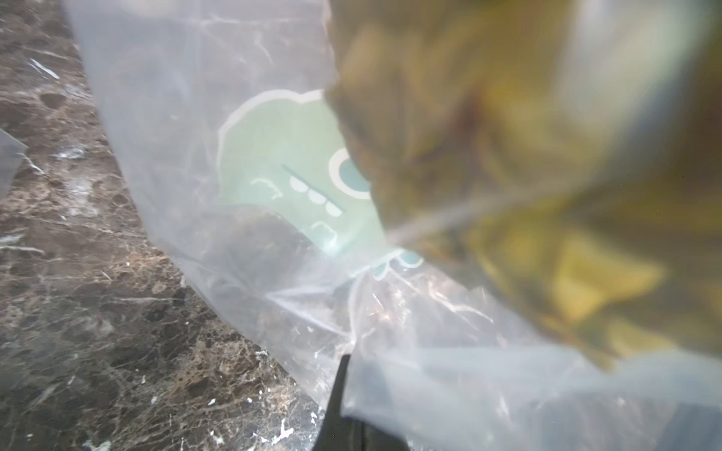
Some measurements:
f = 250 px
1. From the camera's point of view, which is nearer: pixel (109, 152) or pixel (96, 300)?
Pixel (96, 300)
2. Is pixel (90, 134) nearer to the point the photo was taken from than pixel (263, 381)? Return a boolean.
False
3. How far does the camera sit from pixel (209, 291)?
Approx. 0.201 metres
